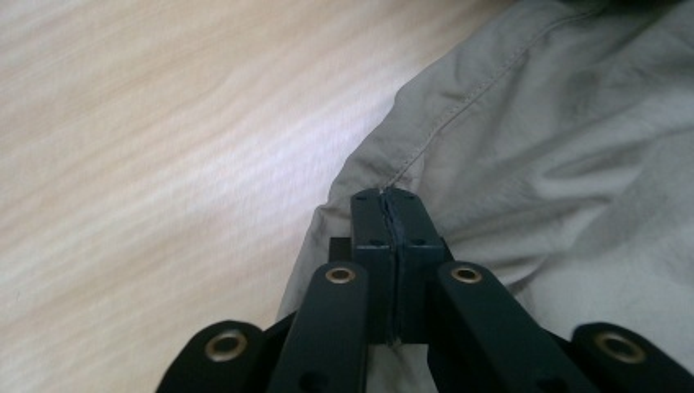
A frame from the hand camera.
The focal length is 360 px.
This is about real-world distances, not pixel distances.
> Estimate the distance that separates the spot at pixel column 95, row 254 and the spot at pixel column 223, row 22.
0.106 meters
> What's the depth of the spot at pixel column 449, row 207 in this frame?
0.115 meters
> How far back from the lens is the spot at pixel column 311, row 27?
0.141 meters
> Can you tell me which is farther away, the spot at pixel column 282, row 205 or the spot at pixel column 372, row 249?
the spot at pixel column 282, row 205
> please estimate depth for the spot at pixel column 630, row 77
0.108 meters
> How far is the spot at pixel column 449, row 207 to the spot at pixel column 372, row 249?
0.046 meters
> Where along the depth axis is the spot at pixel column 223, row 22, counting from the camera?
0.147 meters
> If I'm looking through this camera, how far away is the spot at pixel column 95, row 254?
0.138 meters
